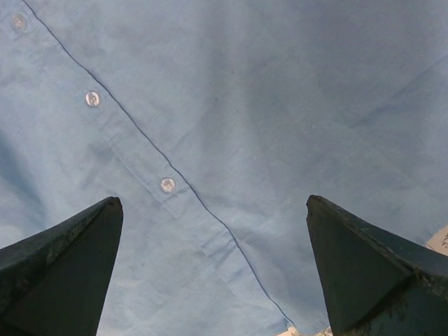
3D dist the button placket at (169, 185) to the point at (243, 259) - 8 cm
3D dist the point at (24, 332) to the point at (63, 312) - 2 cm
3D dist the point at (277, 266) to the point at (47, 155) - 22 cm
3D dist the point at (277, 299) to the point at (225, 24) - 20 cm
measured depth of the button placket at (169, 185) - 28 cm
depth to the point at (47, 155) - 31 cm
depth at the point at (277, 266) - 26 cm
